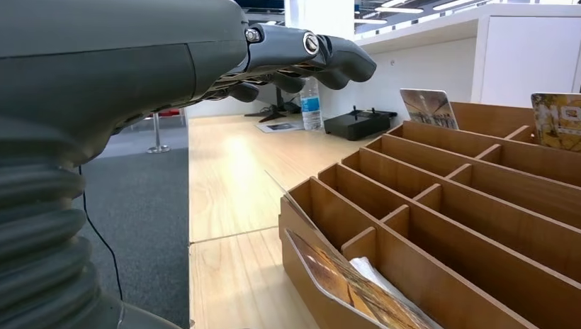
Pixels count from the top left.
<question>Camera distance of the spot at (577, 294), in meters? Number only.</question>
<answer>0.101</answer>
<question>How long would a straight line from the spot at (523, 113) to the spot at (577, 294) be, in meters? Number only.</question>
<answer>0.130</answer>
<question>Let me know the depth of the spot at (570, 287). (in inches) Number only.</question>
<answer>4.0</answer>
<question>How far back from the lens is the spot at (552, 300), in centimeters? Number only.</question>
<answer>10.8</answer>
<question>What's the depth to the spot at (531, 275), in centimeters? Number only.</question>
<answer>11.3</answer>
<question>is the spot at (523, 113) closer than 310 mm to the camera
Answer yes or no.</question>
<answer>Yes</answer>
